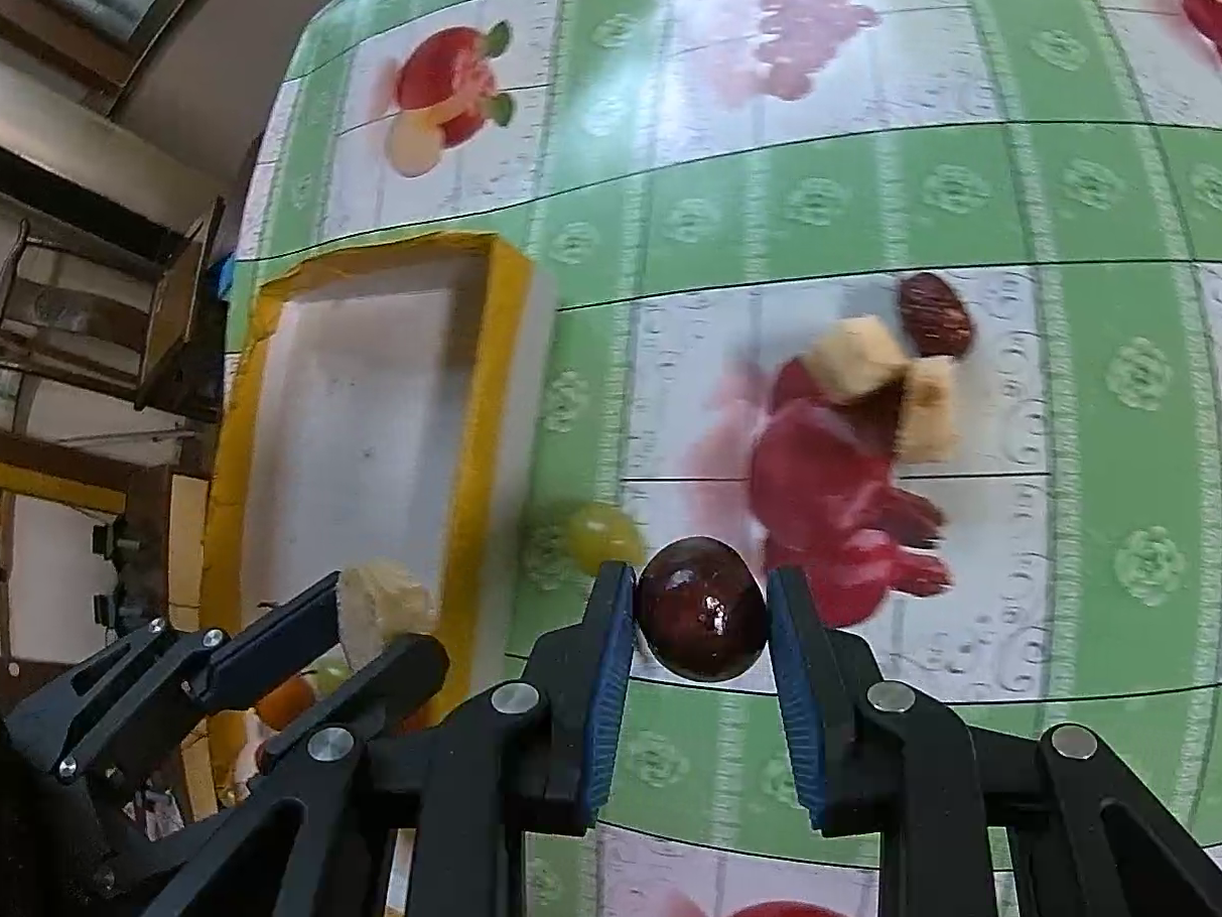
Scanning the image like a line of English text, which would you come to first, the green grape near column 595, row 530 or the date?
the green grape

Which side should I shove the date from, left or right, so it slides out of the frame across the closer side edge?
left

Dragging both straight at the camera, does the date reach it after the dark grape near column 703, row 608?
yes

Cropping in from just one edge, from which edge, bottom or top, would the date survive longer than the green grape near column 595, row 530?
bottom

If the camera focused exactly on the dark grape near column 703, row 608, would the date be blurred because it lies in front of the focus or behind the focus?
behind the focus

